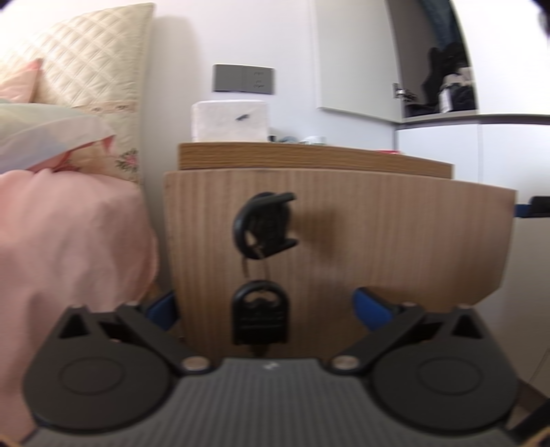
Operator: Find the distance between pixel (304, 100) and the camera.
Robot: around 70.3 cm
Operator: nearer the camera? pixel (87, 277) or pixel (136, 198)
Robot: pixel (87, 277)
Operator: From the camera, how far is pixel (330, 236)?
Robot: around 12.1 cm
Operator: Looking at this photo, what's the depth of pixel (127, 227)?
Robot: around 31.7 cm
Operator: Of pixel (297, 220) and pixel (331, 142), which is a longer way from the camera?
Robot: pixel (331, 142)
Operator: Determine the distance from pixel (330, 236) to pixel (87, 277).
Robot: around 18.2 cm
